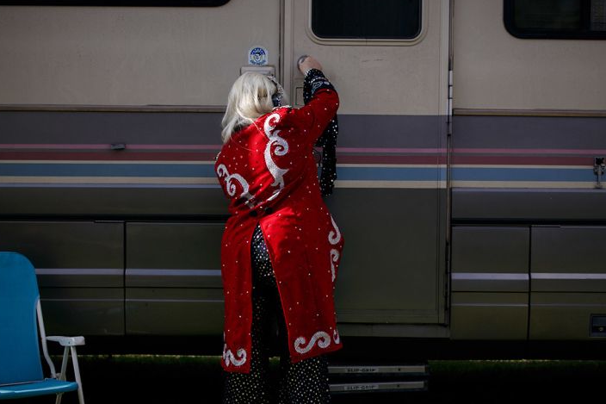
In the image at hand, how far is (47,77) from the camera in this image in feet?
13.1

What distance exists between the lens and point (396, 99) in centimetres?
392

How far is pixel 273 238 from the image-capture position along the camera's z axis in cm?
332

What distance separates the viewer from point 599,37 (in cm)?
390

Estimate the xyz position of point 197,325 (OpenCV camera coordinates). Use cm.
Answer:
(-53, 62, 395)

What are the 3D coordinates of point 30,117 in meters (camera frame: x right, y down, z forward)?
(-1.37, -0.42, 3.98)

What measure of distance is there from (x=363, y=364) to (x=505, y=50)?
1749 millimetres

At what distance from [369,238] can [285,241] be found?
721mm

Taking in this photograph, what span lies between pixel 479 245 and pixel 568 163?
1.99ft

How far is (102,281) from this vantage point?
13.0 ft

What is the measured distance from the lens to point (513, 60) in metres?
3.92

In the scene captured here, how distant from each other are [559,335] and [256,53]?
6.83ft

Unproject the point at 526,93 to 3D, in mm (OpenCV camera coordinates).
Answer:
(1124, -545, 3911)

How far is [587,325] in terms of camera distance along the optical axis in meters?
3.88

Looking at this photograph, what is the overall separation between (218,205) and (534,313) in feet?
5.51

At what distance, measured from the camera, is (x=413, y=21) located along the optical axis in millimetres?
3937

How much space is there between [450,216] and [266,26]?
1.32 m

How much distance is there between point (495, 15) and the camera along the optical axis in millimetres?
3914
